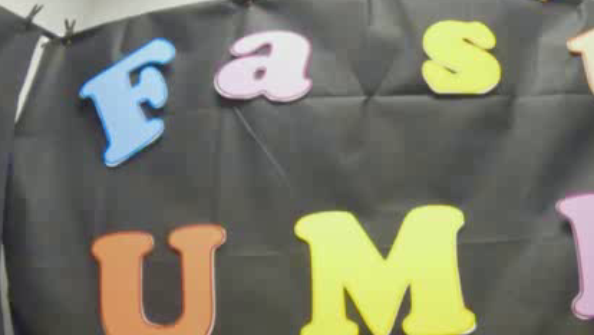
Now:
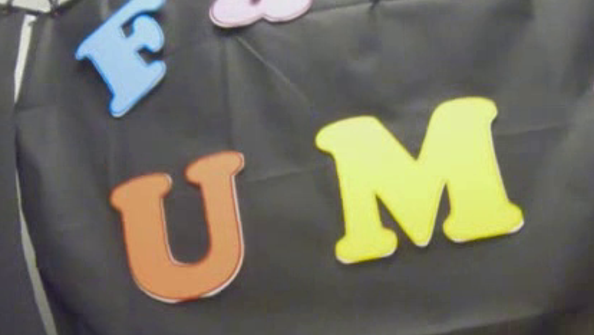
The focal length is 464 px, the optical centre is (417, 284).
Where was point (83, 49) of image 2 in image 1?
[88, 88]
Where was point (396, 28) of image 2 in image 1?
[384, 126]
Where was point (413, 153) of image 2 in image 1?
[383, 252]
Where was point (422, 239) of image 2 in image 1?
[382, 333]
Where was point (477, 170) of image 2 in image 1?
[439, 275]
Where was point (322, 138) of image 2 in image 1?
[301, 226]
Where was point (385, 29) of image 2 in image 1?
[374, 126]
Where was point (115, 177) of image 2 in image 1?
[99, 227]
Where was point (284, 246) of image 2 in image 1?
[253, 323]
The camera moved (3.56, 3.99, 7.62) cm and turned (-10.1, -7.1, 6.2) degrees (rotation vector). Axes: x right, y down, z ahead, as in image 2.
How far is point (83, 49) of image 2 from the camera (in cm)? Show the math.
In image 1: (88, 88)
Lens distortion: too large to triangulate
Depth ≈ 77.6 cm
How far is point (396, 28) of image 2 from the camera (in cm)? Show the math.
In image 1: (384, 126)
Lens distortion: too large to triangulate
Depth ≈ 75.6 cm
